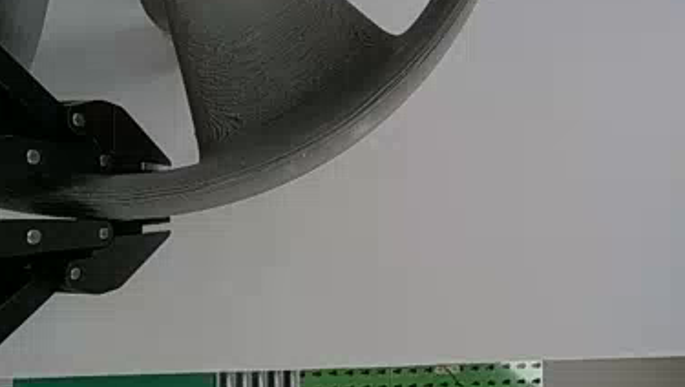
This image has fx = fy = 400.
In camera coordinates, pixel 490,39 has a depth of 35.6 centimetres.
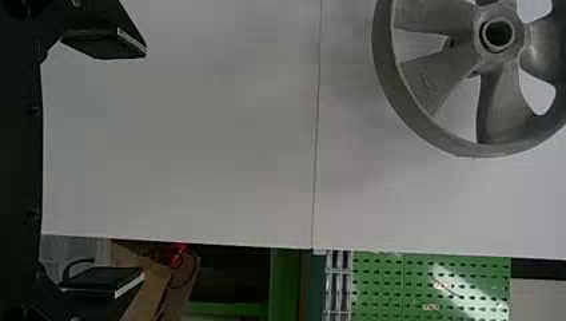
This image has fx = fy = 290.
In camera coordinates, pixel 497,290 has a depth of 132.3 centimetres.
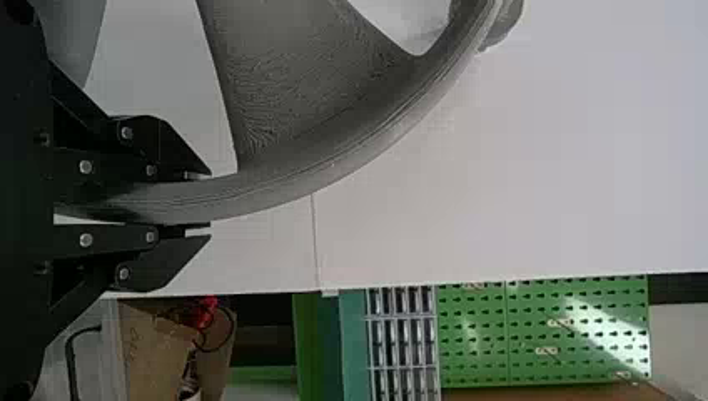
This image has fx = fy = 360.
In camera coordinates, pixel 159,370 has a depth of 77.2 centimetres.
